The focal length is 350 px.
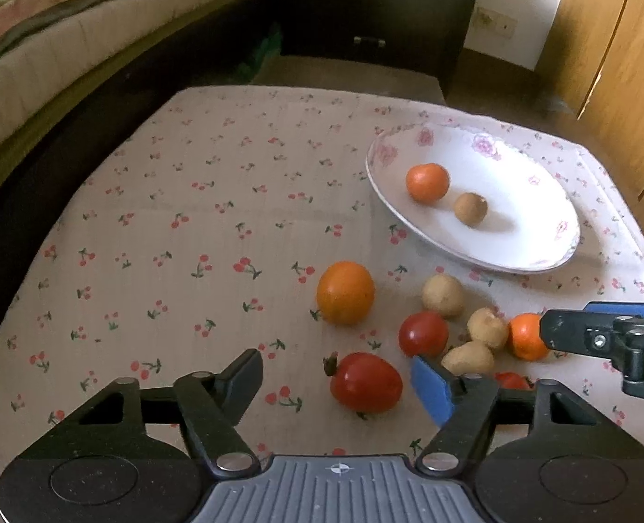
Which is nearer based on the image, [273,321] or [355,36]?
[273,321]

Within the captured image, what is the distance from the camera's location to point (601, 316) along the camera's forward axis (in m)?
0.110

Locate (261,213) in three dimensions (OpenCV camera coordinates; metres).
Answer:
(-0.045, -0.036, 0.256)

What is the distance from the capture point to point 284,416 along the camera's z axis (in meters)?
0.168

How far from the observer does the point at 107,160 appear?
0.934 ft

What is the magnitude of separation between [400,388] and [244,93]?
14.80 inches

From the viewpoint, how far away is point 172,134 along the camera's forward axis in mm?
322

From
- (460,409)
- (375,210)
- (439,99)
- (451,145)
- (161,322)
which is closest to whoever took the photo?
(460,409)

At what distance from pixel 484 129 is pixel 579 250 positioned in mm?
191

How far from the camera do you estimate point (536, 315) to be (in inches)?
7.19

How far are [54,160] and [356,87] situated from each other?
14.86 inches

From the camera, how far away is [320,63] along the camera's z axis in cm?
49.1

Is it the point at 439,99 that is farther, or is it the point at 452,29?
the point at 452,29

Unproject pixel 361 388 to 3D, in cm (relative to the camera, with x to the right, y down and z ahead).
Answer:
(1.9, 6.0, 15.8)

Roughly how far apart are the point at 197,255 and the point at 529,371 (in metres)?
0.234

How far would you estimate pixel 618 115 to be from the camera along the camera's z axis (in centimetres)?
66.5

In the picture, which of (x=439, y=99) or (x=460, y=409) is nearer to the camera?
(x=460, y=409)

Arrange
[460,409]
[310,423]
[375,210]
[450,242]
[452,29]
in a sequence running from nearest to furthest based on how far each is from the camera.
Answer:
[460,409], [310,423], [450,242], [375,210], [452,29]

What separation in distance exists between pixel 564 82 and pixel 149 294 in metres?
1.407

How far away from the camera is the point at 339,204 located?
268mm

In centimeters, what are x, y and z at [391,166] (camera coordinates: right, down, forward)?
(5.7, -8.0, 28.1)

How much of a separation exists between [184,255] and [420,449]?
0.624 feet

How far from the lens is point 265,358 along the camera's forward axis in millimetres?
188
